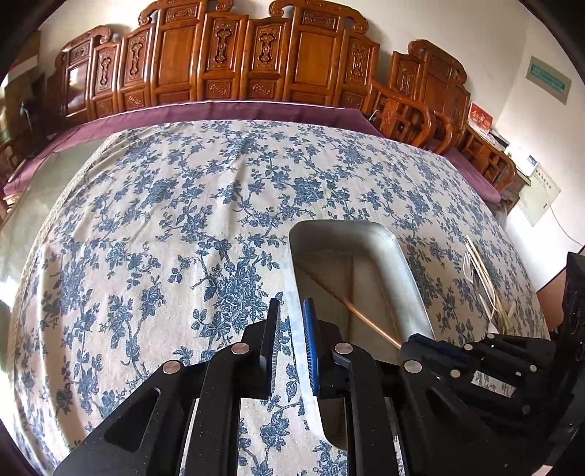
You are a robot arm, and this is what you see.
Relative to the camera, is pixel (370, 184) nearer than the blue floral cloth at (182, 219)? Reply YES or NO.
NO

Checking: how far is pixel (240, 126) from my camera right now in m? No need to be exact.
0.46 m

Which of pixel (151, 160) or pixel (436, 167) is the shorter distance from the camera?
Pixel (151, 160)

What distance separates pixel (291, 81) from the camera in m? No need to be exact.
0.90 m

